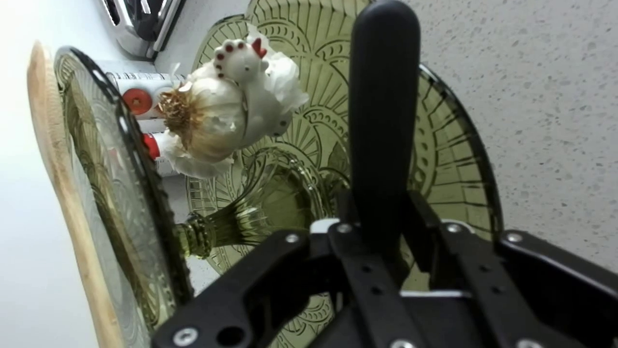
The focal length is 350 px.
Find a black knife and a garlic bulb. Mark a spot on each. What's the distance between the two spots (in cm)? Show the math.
Black knife: pixel (383, 101), depth ≈ 13.6 cm
Garlic bulb: pixel (213, 115), depth ≈ 19.7 cm
Gap in the image plane ≈ 8.3 cm
Depth gap = 19.7 - 13.6 = 6.1 cm
Total distance = √(gap in the image plane² + depth gap²) = √(8.3² + 6.1²) = 10.3 cm
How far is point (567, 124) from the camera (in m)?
0.23
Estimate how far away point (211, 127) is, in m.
0.20
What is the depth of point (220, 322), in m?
0.08
